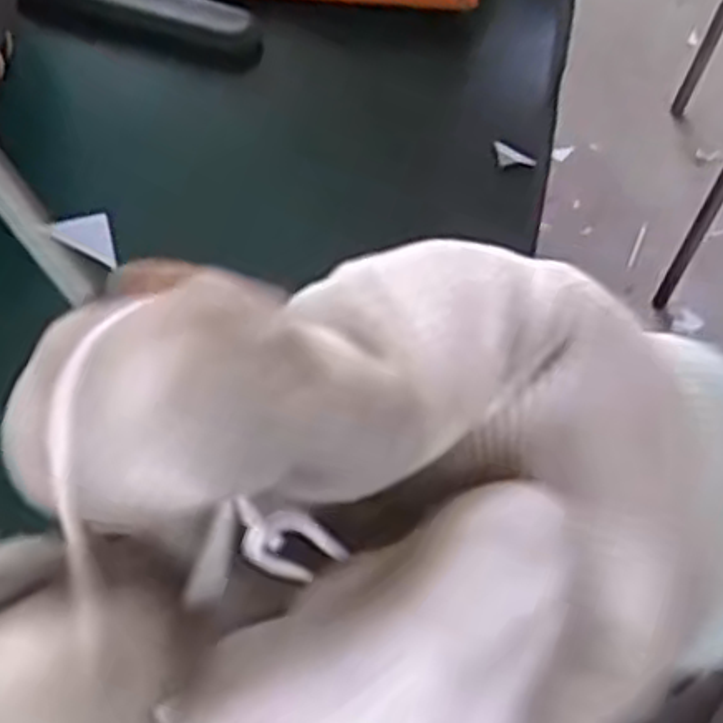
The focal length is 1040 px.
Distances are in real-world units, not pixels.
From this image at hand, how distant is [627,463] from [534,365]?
2.1 cm

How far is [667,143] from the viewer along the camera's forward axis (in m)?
1.637

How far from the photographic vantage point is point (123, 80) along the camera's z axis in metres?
0.459

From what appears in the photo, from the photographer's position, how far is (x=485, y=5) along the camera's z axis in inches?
18.35

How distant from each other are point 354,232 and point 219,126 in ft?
0.248

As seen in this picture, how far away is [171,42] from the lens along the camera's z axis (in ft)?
1.504

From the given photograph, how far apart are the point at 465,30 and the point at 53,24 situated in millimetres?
182

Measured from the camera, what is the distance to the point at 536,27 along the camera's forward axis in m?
0.468

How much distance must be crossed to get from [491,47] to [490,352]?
35.8 centimetres

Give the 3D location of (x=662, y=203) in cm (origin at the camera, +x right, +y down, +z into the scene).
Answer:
(42.1, -22.1, 155.2)

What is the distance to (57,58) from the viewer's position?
1.502ft

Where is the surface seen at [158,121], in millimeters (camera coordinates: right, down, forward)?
(-92, -106, 462)

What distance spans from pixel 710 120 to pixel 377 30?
1294 mm

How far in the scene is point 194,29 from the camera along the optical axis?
458mm

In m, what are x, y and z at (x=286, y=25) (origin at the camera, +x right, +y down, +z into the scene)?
(-0.035, -0.146, 0.464)

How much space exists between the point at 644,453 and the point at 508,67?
34.2 cm

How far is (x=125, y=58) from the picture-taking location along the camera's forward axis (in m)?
0.459

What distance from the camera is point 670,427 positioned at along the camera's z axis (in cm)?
15.5
